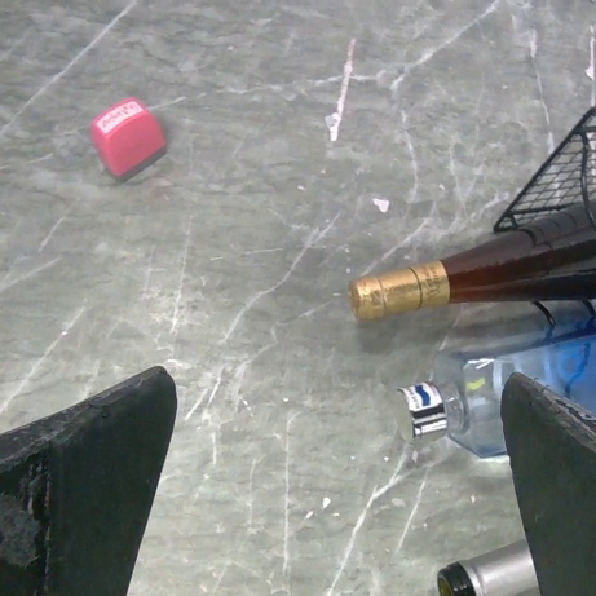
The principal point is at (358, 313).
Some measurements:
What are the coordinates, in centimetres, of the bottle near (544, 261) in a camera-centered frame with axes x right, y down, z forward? (12.3, -3.5, 37.1)
